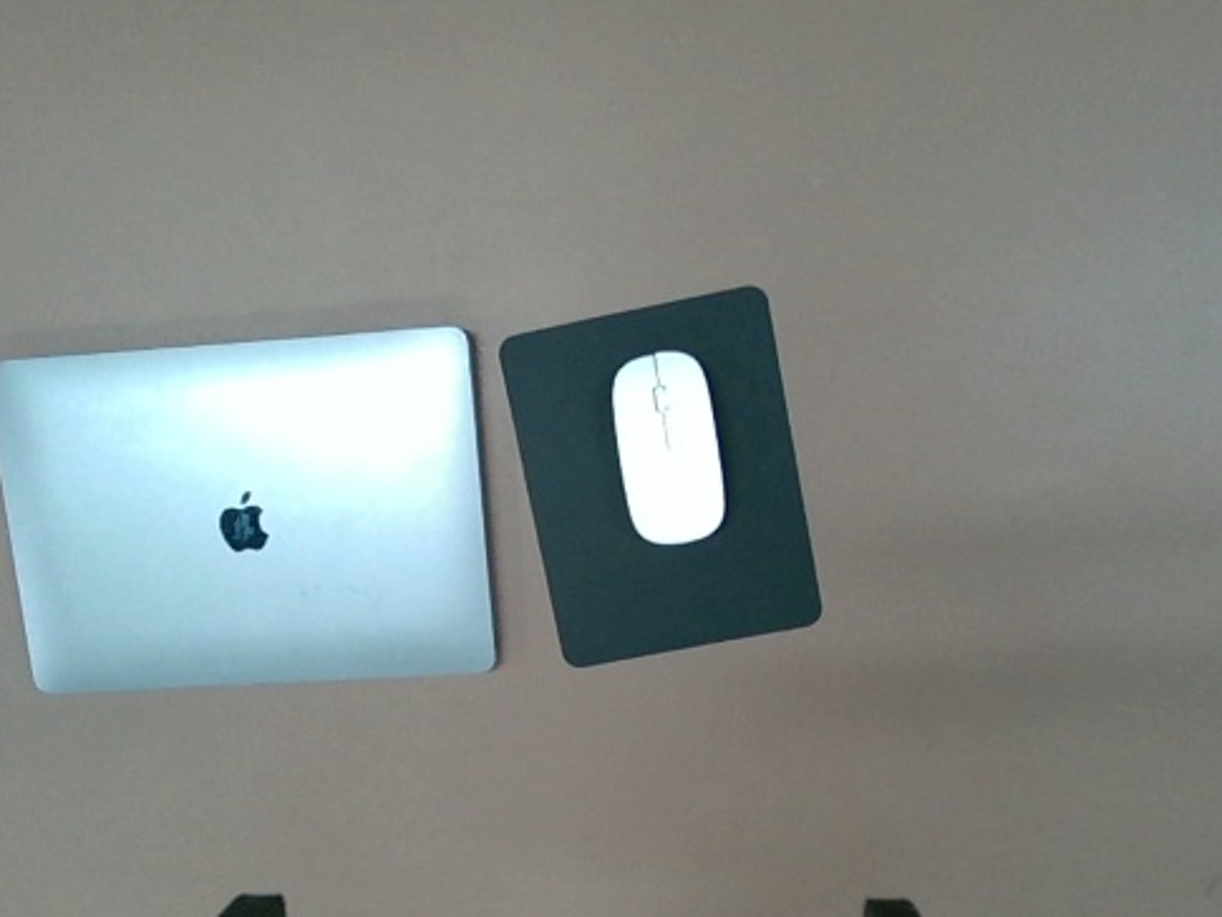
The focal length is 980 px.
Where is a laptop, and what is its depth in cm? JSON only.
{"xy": [243, 512], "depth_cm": 60.4}
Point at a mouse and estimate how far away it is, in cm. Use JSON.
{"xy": [668, 457], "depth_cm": 57.4}
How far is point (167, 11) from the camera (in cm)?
57.0
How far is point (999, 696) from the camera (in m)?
0.61
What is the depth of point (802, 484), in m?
0.59
